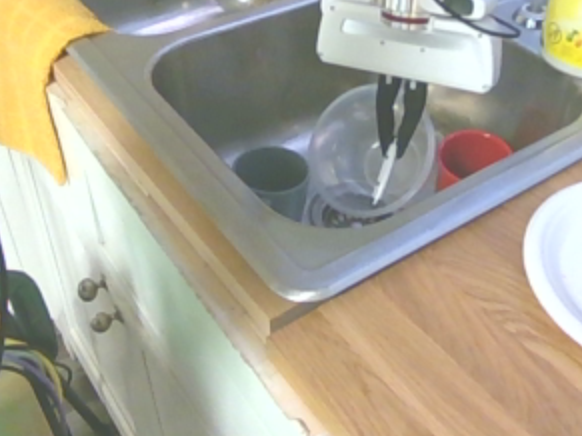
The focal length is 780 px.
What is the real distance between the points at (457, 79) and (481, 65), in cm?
3.0
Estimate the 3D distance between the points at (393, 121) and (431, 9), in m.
0.147
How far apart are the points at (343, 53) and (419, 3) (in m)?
0.118
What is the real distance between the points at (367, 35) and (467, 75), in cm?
11.6
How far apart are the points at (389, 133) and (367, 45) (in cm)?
10.4
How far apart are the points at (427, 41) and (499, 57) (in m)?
0.075
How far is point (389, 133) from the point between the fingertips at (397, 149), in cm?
2.6
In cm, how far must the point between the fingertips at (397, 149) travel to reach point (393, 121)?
3.9
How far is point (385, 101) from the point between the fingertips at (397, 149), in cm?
6.2
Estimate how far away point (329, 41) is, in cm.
86.1
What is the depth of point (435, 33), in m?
0.804
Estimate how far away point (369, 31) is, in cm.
83.8
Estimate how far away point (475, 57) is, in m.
0.791
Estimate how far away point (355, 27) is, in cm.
84.4
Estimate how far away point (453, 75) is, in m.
0.808
